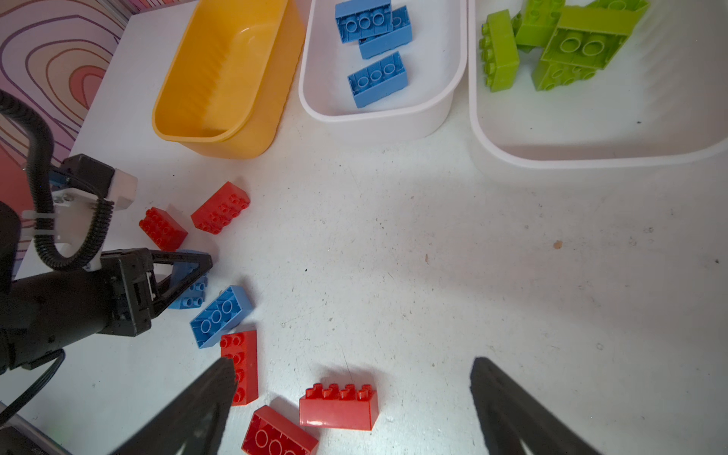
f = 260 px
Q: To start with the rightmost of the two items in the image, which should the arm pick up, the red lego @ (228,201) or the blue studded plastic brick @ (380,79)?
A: the blue studded plastic brick
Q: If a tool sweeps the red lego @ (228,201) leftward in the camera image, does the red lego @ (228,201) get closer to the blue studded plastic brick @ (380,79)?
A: no
